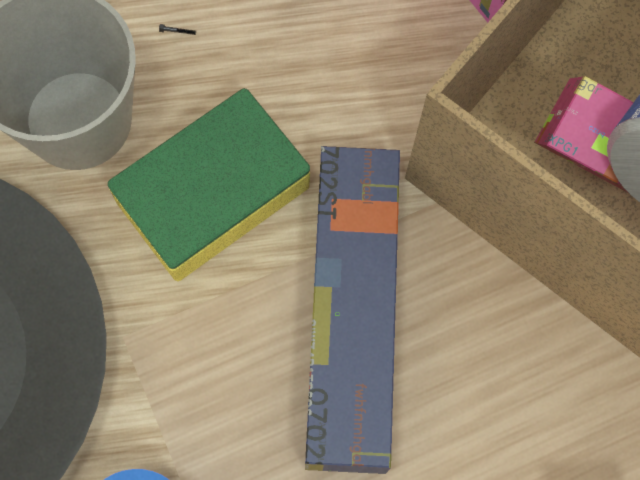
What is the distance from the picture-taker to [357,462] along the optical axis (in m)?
0.564

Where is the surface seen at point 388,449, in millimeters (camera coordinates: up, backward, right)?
(-107, -567, 35)

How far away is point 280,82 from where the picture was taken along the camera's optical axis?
0.667 meters

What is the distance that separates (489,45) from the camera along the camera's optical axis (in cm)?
56.3

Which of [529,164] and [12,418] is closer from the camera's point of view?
[529,164]

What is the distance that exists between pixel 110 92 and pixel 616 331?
32.3 centimetres

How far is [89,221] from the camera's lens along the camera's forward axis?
2.098 ft

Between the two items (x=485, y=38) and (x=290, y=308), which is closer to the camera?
(x=485, y=38)

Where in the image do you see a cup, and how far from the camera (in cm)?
(66,79), 66.1 cm

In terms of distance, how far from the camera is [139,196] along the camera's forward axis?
610 millimetres

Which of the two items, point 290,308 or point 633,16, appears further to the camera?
point 633,16

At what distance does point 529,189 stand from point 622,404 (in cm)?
15.1

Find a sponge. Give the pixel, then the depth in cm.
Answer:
[210,183], 61.2 cm

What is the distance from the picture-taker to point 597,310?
0.608 meters

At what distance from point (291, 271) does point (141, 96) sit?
0.141 metres

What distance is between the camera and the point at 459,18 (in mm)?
681

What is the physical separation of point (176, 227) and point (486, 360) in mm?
187

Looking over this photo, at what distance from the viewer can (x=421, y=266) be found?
63.5cm

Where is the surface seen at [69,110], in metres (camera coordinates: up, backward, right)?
(0.076, -0.655, -0.148)
